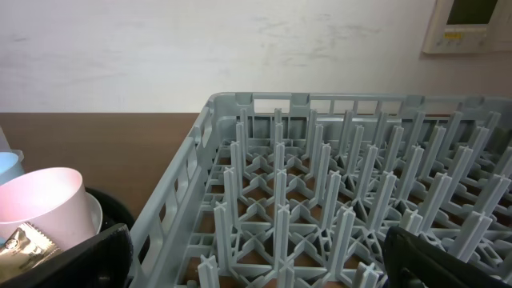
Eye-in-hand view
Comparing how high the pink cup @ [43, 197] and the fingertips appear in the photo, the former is higher.
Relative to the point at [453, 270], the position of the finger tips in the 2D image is higher.
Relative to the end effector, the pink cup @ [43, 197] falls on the left.
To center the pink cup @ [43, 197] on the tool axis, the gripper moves 21.9 cm left and 9.0 cm down.
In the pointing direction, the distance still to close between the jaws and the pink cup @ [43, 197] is 14.6 cm.
